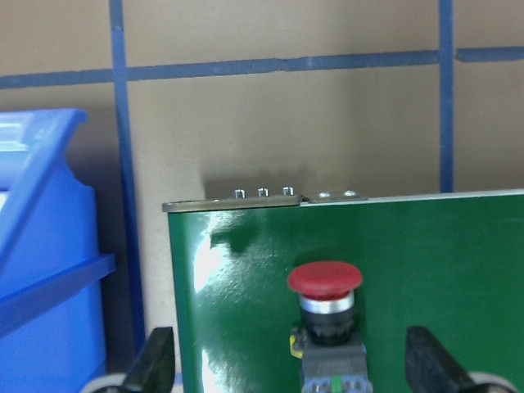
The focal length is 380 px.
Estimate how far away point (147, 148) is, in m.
0.289
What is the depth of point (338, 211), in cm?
21.7
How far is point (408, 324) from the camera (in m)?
0.222
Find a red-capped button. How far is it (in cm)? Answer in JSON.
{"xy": [324, 280], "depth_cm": 21.3}
